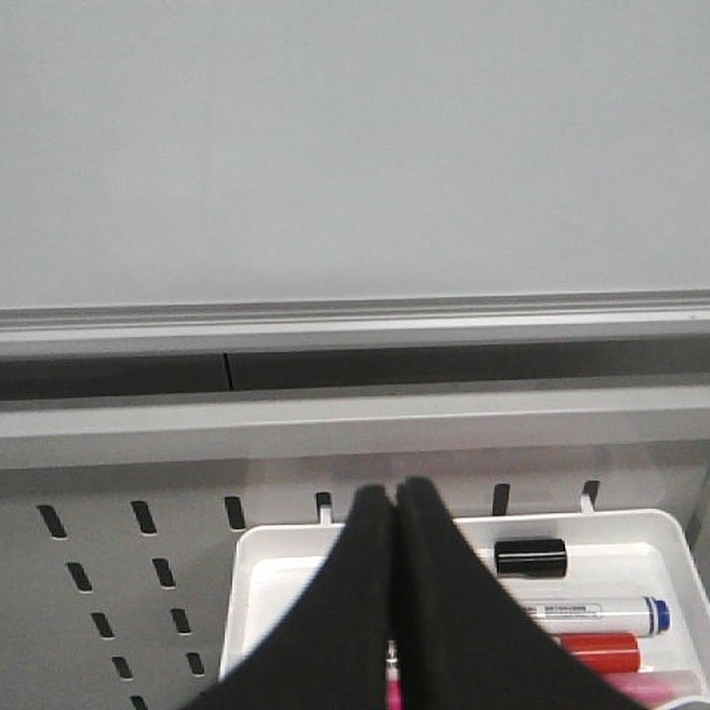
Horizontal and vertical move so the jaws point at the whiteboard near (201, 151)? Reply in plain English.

5.6 centimetres left and 4.8 centimetres up to line up with the whiteboard.

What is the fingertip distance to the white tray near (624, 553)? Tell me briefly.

My estimate: 24.9 centimetres.

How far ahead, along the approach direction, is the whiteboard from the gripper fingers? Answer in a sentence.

The whiteboard is 12.0 centimetres ahead.

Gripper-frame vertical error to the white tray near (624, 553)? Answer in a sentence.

For the arm to point straight at the white tray near (624, 553), its up/down shift in gripper coordinates is 13.8 centimetres down.

